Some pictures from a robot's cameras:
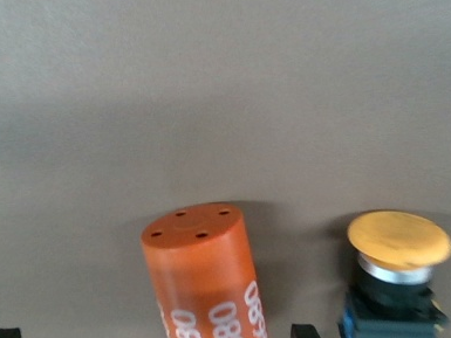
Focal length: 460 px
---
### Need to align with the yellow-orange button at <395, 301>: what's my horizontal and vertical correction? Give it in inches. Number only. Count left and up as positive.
-3.8, +0.2

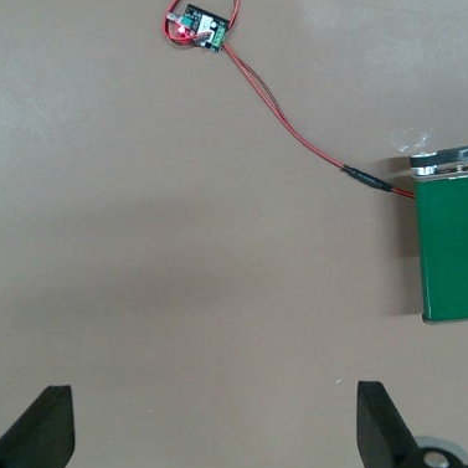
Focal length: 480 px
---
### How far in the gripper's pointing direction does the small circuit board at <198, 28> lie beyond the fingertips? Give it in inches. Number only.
14.7

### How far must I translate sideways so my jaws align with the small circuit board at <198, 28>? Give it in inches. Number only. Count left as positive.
+1.8

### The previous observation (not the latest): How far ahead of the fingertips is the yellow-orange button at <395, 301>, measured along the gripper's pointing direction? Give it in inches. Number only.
0.9

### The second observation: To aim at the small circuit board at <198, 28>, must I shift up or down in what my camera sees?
up

